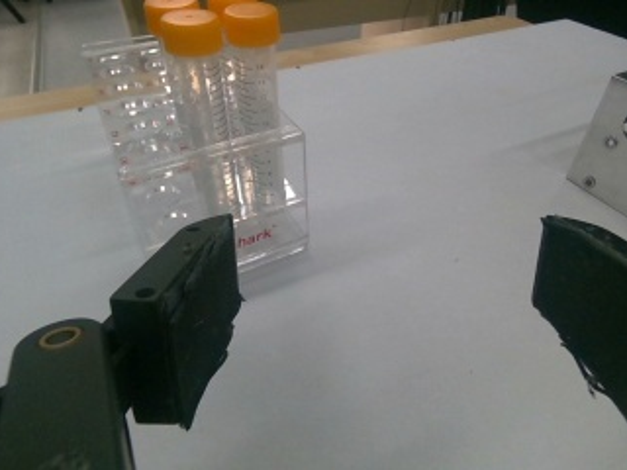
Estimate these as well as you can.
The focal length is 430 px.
### What's the straight distance from the surface at (30, 194) over to the surface at (196, 322)? Measure in meters. A rough figure will do.
around 0.26 m

### Say whether the surface at (30, 194) is located less than 0.1 m from the camera that shot this. Return a boolean.
false

### In this image, which is closer: the surface at (112, 26) or the surface at (306, 339)?
the surface at (306, 339)

### Estimate the distance between the camera and the surface at (38, 422). Measure in meters. A rough figure will do.
around 0.05 m

### The surface at (512, 94) and the surface at (196, 322): which of them is farther from the lens?
the surface at (512, 94)

### Quick check: how far is the surface at (306, 339) from the surface at (112, 26)? Measure in meters. A rough figure will do.
around 3.06 m

### I'd like to know the distance between the surface at (20, 263) and the surface at (38, 422). Measure in meters. A rough figure will do.
around 0.22 m

